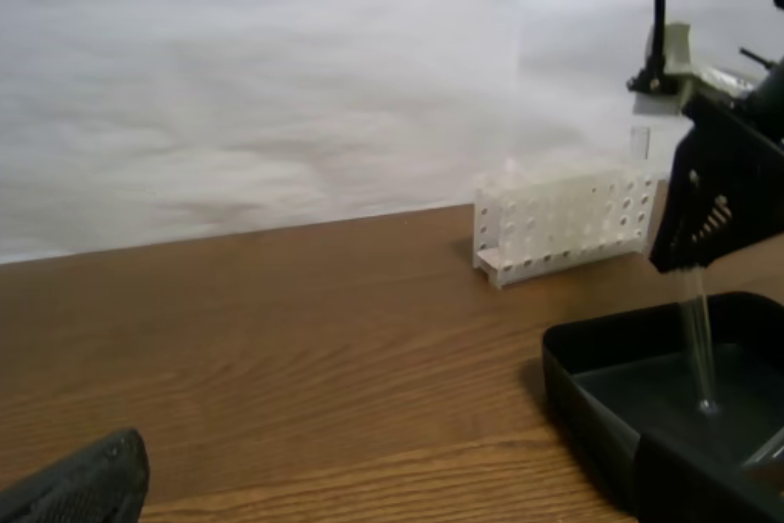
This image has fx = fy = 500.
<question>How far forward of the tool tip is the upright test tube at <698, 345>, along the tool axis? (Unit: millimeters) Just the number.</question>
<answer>242</answer>
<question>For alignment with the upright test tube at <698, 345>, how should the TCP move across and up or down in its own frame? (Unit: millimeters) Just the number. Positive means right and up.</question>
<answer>(+213, -131)</answer>
